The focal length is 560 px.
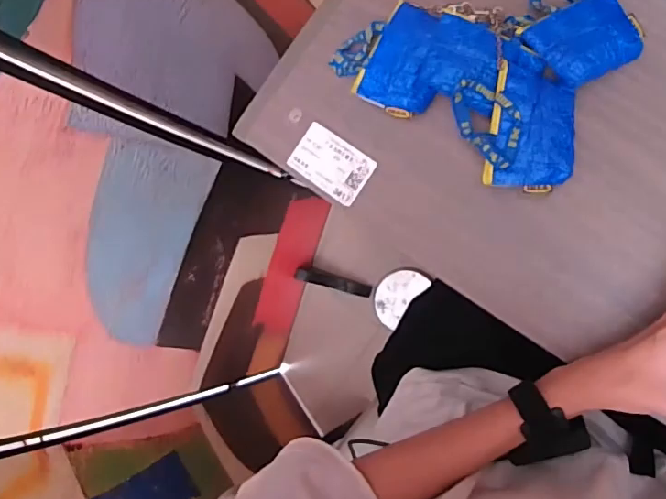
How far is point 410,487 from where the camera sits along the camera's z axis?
409mm

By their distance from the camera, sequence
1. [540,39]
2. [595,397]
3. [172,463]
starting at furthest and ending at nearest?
[172,463]
[540,39]
[595,397]

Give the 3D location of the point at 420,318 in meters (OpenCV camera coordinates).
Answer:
(0.114, 0.092, 0.739)

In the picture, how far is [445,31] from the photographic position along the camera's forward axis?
47.1 centimetres

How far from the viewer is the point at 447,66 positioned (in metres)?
0.462

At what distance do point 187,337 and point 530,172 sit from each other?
610mm

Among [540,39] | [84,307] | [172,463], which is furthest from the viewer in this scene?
[172,463]

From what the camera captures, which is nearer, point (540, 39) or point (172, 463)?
point (540, 39)

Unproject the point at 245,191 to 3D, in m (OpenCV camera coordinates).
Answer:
(-0.137, -0.087, 0.868)

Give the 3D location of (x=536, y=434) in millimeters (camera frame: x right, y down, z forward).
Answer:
(152, 148, 401)

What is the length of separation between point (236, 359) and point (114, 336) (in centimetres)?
35.0

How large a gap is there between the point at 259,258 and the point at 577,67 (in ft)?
2.262

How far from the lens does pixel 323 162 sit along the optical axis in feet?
1.769

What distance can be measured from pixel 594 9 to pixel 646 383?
0.331 meters

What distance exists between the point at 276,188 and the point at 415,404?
48.6 centimetres

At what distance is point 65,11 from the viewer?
477 mm

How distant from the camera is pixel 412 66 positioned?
0.483m

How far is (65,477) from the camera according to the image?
597 mm

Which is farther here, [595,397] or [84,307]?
[84,307]

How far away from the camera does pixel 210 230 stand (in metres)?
0.822

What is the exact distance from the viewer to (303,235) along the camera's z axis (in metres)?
1.159

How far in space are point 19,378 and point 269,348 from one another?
659 millimetres
